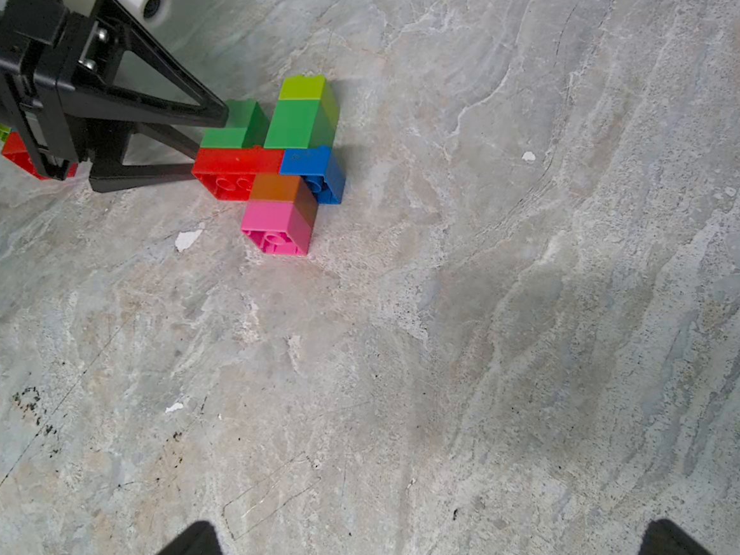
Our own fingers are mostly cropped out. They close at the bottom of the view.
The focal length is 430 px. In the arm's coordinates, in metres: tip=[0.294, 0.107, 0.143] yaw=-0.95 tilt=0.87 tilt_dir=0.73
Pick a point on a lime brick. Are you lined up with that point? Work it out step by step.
Lime brick: pixel (304, 87)
Where the gripper would land, going straight down: (456, 517)
Error right in the image ≈ -0.100 m
Error up in the image ≈ 0.259 m
Image right, in the arm's axes = (cos(yaw), sin(yaw)) = (cos(-0.95), sin(-0.95)) = (0.582, -0.813)
Image up, in the arm's axes = (-sin(yaw), cos(yaw)) = (0.813, 0.582)
Move = error right × image right + error up × image up = -0.100 × (0.582, -0.813) + 0.259 × (0.813, 0.582) = (0.152, 0.232) m
Goal = tip + move = (0.294, 0.107) + (0.152, 0.232) = (0.446, 0.339) m
Length of the move = √(0.152² + 0.232²) = 0.277 m
Lined up (within 0.02 m)? 0.277 ≥ 0.02, so no
